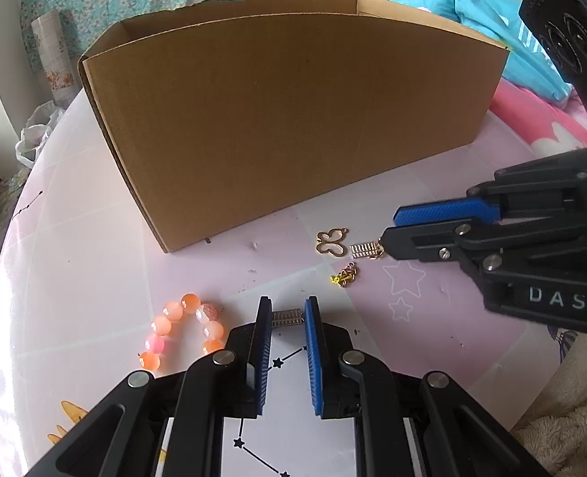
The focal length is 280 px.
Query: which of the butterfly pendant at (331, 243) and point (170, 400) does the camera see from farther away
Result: butterfly pendant at (331, 243)
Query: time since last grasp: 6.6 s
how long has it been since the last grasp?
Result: it's been 6.6 seconds since the last grasp.
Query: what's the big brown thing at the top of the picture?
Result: it's a cardboard box.
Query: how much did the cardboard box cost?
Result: can't tell from a photo
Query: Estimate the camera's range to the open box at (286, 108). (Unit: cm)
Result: 11
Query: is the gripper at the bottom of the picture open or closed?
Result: it's open, with a gap between its two fingers.
